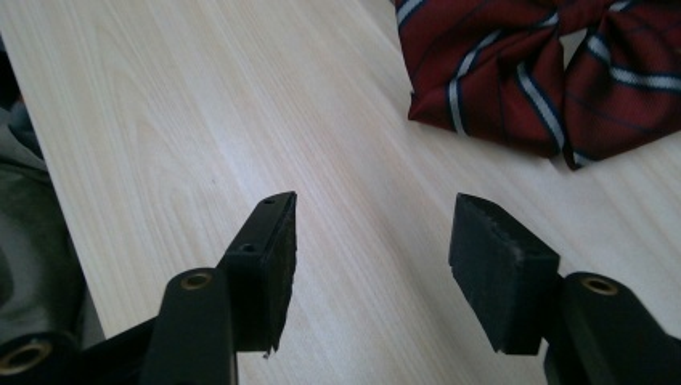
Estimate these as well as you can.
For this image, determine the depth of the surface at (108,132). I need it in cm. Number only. 21.5
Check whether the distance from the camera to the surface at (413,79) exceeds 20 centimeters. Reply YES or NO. NO
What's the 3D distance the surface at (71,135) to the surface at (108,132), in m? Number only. 0.028
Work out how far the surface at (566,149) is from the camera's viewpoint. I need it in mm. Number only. 154
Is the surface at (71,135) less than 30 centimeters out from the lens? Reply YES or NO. YES
